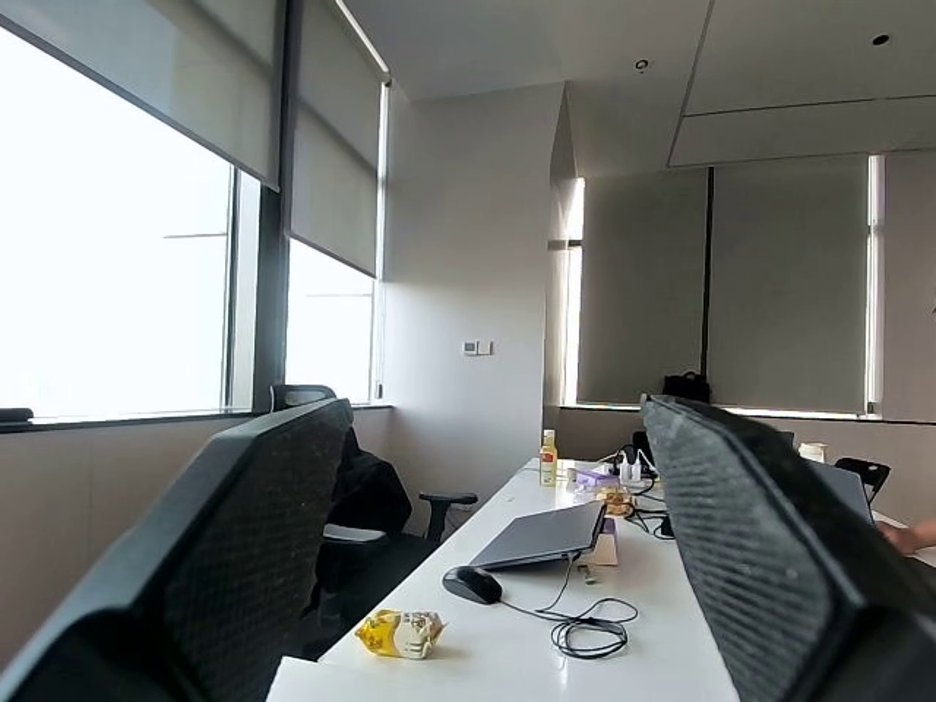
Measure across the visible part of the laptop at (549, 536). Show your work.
Real span ≈ 23.6 cm
Edge pixels: (483, 550), (602, 525)
Apparent span = √((602 − 483)² + (550 − 525)²) = 122 px
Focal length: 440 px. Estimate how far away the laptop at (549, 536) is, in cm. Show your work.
Distance = focal length × real span / apparent span = 440 × 23.6 / 122 = 85.1 cm
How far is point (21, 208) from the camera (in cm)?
100.3
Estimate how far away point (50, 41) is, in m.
1.00
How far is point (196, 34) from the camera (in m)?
1.38
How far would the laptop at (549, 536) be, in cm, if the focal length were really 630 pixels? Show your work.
Distance = focal length × real span / apparent span = 630 × 23.6 / 122 = 121.9 cm
